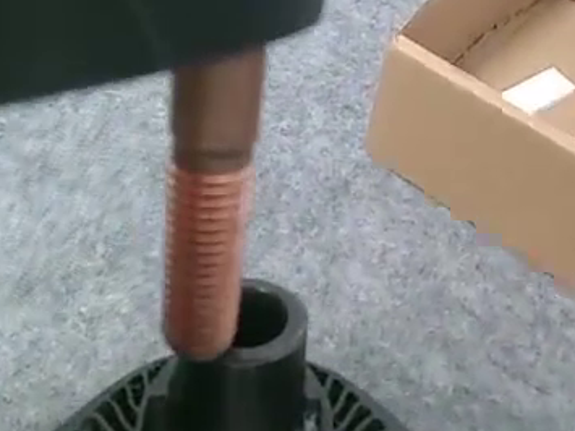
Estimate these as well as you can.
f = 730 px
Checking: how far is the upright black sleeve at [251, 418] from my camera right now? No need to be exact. 11 cm.
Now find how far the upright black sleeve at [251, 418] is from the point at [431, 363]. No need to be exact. 19 cm.
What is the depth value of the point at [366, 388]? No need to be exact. 28 cm.
